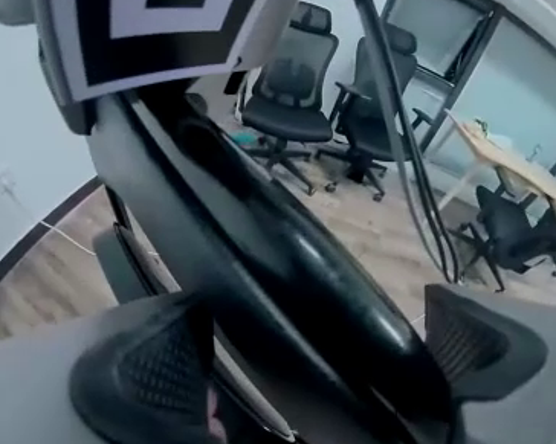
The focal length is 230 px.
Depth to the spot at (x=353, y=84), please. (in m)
Somewhere near 1.382m.
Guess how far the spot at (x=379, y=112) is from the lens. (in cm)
Roughly 149.0cm.
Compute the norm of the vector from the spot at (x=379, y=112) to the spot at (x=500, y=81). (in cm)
It comes to 134.6cm.
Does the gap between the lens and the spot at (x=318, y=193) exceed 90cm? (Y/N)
Y.
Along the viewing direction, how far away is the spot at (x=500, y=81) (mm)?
Roughly 1244mm.
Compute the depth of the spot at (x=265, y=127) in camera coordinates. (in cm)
The camera is 110.7cm from the spot at (x=265, y=127).
